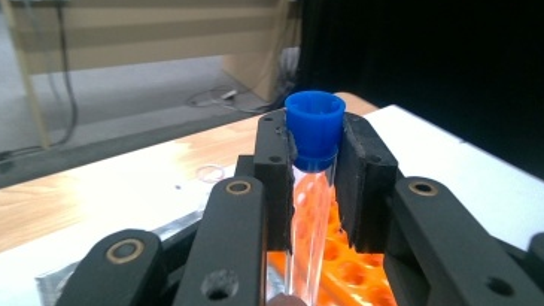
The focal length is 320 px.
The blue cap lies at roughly 114 mm from the camera.
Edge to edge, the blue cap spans 16 mm.
